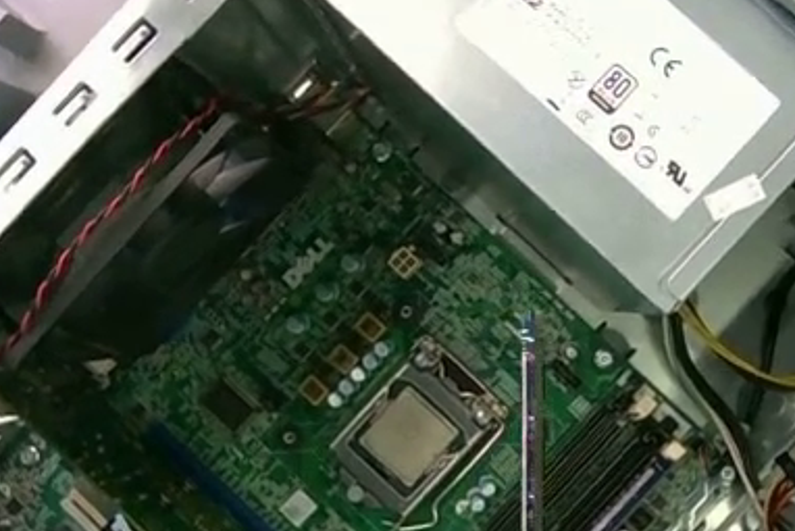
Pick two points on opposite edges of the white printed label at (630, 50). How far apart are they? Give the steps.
Actual span: about 4.2 cm
Endpoints: (566, 123), (671, 5)
Span in pixels = sqrt((671 - 566)^2 + (123 - 5)^2) = 158 px
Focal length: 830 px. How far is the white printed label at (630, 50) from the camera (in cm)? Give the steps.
Distance from the camera = focal length * actual span / span in pixels = 830 * 4.2 / 158 = 22.1 cm
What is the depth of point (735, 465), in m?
0.35
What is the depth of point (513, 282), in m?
0.36
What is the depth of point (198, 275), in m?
0.30
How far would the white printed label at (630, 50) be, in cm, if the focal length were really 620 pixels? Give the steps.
Distance from the camera = focal length * actual span / span in pixels = 620 * 4.2 / 158 = 16.5 cm
